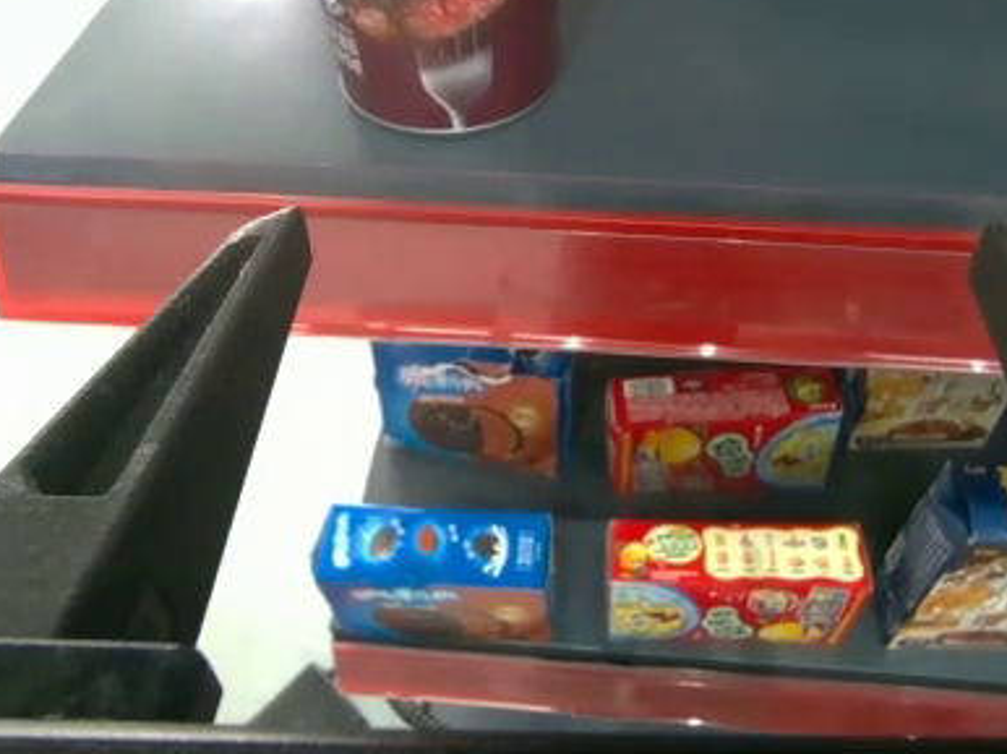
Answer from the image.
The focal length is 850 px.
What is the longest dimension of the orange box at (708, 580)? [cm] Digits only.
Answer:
14.5
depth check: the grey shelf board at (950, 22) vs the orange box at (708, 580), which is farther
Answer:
orange box
